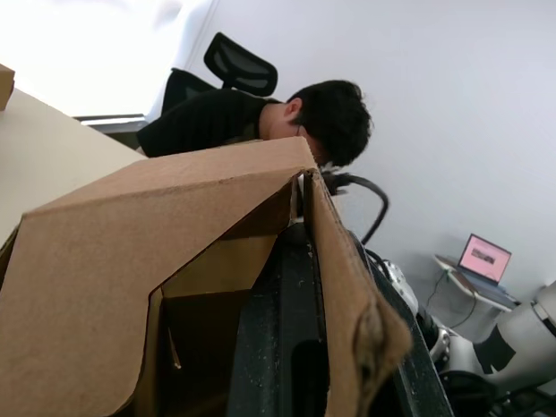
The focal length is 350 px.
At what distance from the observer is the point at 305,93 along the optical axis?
0.916m

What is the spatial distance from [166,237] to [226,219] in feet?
0.045

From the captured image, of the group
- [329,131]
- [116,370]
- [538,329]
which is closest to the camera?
[116,370]

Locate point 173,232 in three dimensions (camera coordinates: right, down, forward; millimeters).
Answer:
(-22, 5, 75)

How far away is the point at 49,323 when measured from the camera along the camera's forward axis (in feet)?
0.243

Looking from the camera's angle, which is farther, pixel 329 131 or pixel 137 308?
pixel 329 131

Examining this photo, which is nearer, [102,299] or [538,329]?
[102,299]

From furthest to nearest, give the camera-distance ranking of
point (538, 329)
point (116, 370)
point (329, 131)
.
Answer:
point (329, 131) > point (538, 329) > point (116, 370)

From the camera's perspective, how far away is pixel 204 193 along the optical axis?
0.077m

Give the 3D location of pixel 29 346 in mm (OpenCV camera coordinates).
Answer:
(-52, 29, 73)

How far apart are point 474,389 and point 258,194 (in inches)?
14.43

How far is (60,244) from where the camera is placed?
0.082m

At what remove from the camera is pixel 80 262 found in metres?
0.078

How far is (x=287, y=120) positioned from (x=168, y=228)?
890 millimetres

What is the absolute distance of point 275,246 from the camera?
0.239 feet

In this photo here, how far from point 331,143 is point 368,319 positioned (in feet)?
2.879

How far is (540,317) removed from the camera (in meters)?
0.327

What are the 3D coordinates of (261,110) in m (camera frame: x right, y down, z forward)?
(-0.045, -0.274, 0.983)

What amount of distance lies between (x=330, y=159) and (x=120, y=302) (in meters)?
0.873

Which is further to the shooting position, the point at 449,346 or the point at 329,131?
the point at 329,131

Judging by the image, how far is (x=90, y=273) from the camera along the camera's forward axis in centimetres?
7.6

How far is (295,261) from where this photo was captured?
0.223 ft

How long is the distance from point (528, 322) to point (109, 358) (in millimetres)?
386
